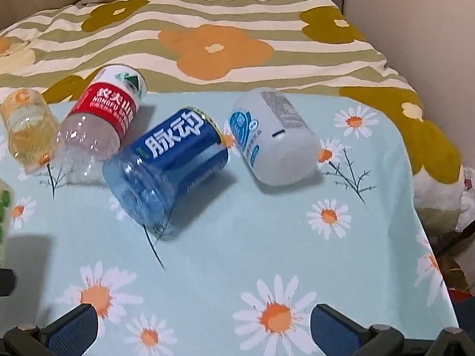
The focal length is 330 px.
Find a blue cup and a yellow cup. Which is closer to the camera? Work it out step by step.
Blue cup: pixel (166, 168), depth ≈ 23.4 cm
Yellow cup: pixel (27, 126), depth ≈ 28.5 cm
Depths: 23.4 < 28.5
Closer: blue cup
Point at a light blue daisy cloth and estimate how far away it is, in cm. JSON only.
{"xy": [353, 266], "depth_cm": 24.0}
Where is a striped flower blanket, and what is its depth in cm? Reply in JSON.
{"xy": [210, 39], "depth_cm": 78.4}
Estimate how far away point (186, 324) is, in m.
0.226
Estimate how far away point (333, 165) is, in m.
0.298
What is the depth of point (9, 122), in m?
0.289
